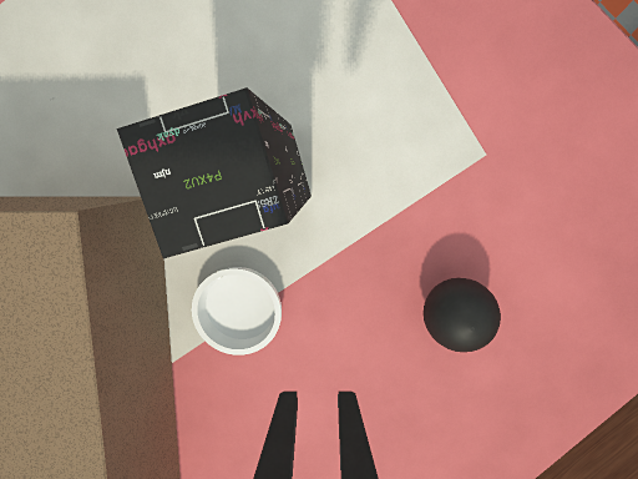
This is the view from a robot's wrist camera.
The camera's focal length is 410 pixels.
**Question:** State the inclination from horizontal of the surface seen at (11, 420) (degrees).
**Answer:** 0°

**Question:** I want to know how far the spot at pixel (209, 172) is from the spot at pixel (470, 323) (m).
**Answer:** 0.159 metres

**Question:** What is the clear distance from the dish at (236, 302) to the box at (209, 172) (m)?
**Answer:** 0.031 metres

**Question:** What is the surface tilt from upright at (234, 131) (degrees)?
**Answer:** 90°

